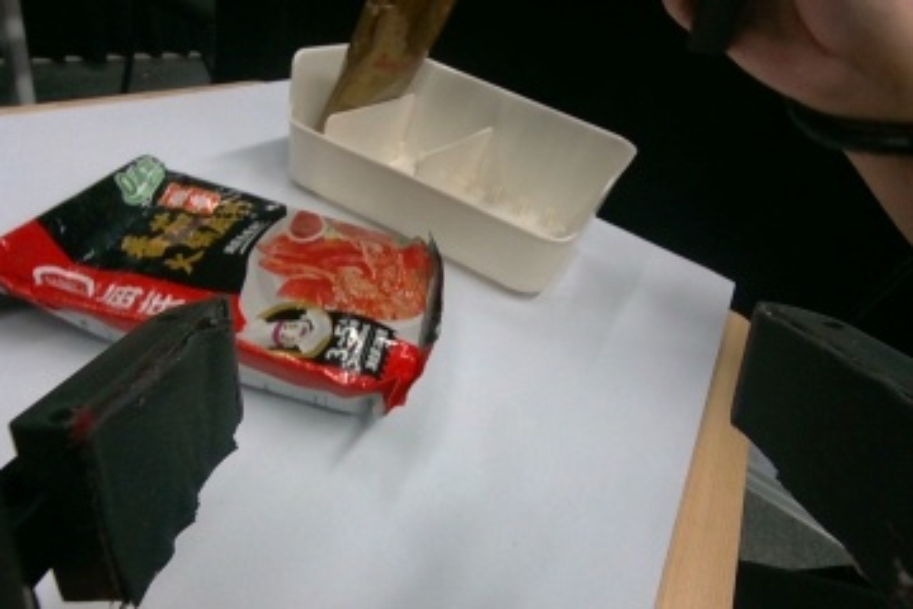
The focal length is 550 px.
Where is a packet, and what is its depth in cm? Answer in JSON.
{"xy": [158, 242], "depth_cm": 29.0}
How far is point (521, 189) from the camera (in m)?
0.471
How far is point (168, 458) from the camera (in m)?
0.073
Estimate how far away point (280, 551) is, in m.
0.196
